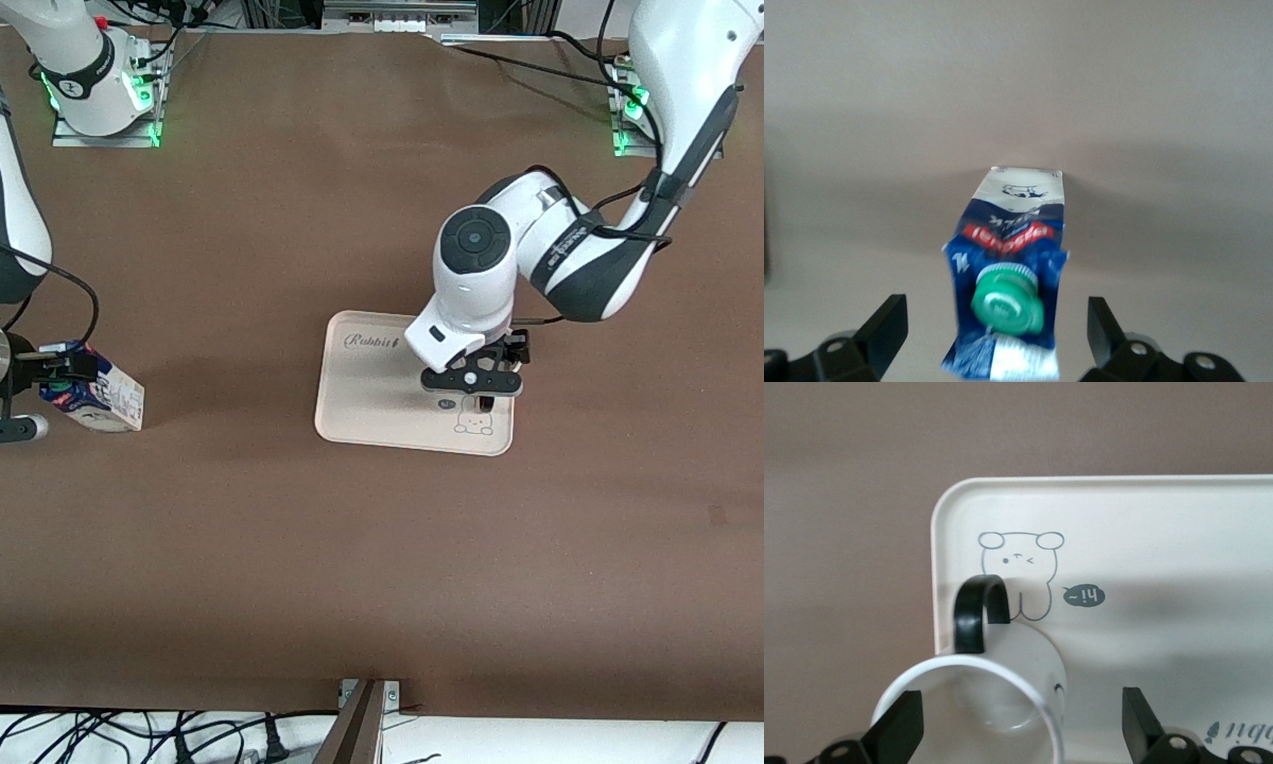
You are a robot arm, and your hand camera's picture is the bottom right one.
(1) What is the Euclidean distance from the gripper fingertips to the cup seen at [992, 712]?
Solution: About 9.5 cm from the cup seen at [992, 712].
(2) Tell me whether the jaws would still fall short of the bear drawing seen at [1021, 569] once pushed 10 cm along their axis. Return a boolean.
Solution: False
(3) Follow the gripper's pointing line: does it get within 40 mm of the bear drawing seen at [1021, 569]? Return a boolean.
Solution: False
